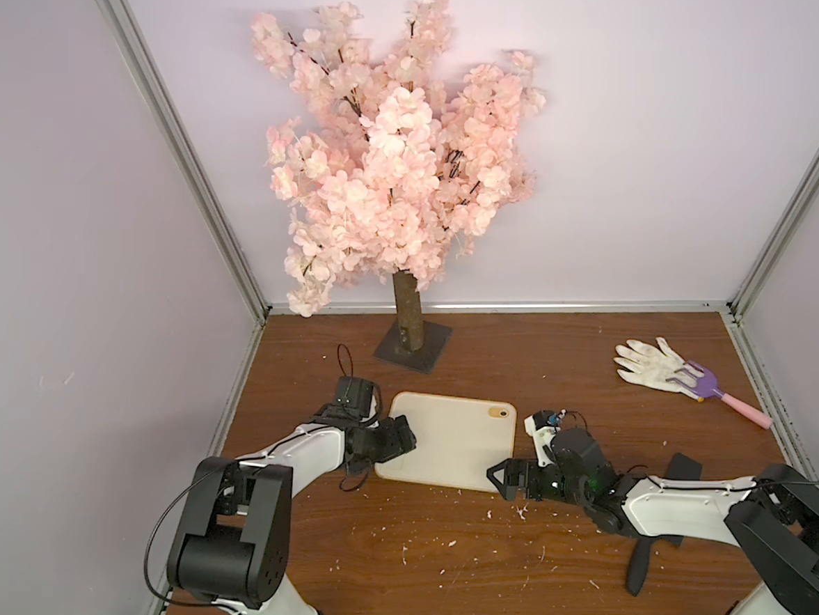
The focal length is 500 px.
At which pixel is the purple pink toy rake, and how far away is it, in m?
(707, 386), 1.068 m
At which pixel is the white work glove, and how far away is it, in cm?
(641, 364), 112.2 cm
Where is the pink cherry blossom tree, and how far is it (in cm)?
(386, 202), 65.8 cm
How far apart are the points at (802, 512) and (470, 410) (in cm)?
64.9
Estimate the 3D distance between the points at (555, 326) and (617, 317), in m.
0.146
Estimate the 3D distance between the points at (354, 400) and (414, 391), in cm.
32.5
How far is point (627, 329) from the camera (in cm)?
120.5
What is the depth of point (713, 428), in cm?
102.3
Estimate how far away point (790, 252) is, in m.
1.087
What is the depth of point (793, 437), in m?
1.064
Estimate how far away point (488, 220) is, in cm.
82.1
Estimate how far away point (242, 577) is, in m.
0.464
